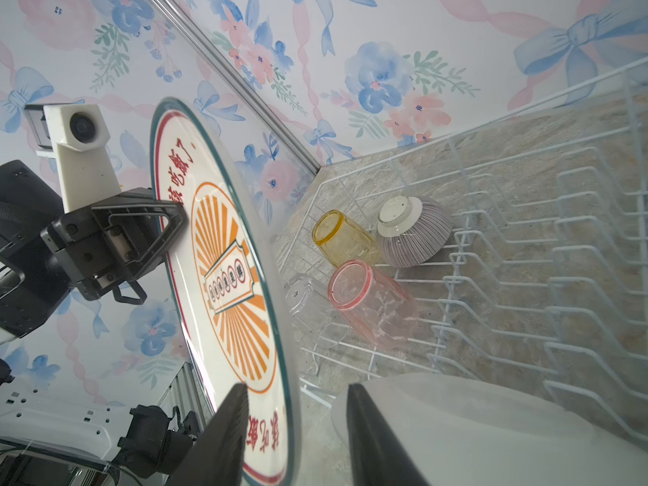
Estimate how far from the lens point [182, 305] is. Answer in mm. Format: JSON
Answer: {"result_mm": 241}
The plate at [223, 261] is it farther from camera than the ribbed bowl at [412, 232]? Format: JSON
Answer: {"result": false}
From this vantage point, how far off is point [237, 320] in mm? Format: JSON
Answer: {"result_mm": 157}
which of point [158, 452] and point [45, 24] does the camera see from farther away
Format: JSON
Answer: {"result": "point [45, 24]"}
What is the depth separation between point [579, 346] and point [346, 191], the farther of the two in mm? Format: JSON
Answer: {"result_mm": 439}
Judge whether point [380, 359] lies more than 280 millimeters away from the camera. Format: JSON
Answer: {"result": true}
